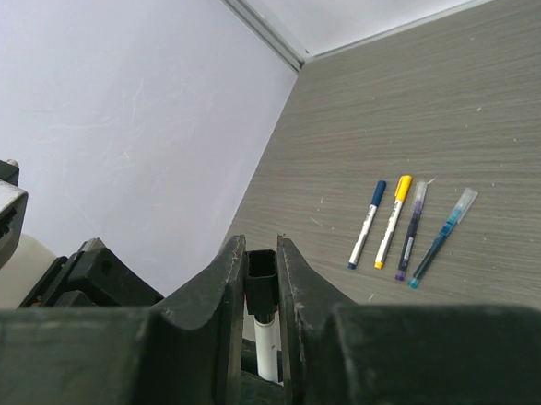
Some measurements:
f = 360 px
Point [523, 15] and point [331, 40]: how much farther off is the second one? 333 millimetres
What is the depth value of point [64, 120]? 641 millimetres
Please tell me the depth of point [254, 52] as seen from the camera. 885 millimetres
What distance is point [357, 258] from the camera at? 515 millimetres
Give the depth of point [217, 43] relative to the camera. 821 millimetres
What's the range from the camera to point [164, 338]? 42 millimetres
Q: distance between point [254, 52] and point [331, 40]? 186 millimetres
